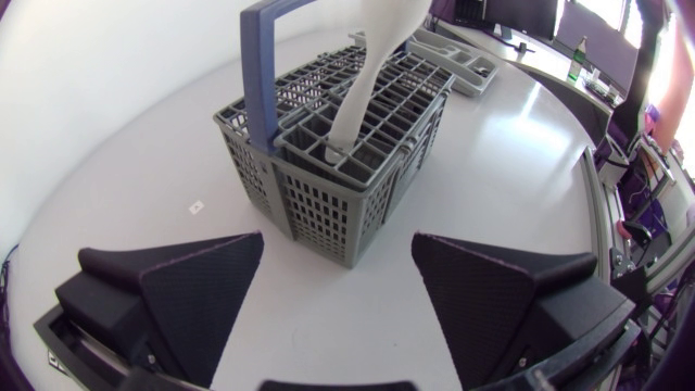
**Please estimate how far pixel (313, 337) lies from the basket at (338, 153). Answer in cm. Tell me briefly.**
A straight line from pixel (313, 337) to the basket at (338, 153) would be 15.2 centimeters long.

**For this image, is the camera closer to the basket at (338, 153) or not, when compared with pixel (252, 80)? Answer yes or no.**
No

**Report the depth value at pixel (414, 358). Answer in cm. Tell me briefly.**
Looking through the camera, pixel (414, 358) is about 15.8 centimeters away.

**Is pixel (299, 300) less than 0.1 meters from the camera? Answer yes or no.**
No

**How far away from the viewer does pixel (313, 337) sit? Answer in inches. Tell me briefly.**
Measured from the camera, pixel (313, 337) is 6.9 inches away.

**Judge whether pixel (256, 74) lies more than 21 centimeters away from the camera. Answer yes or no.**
No

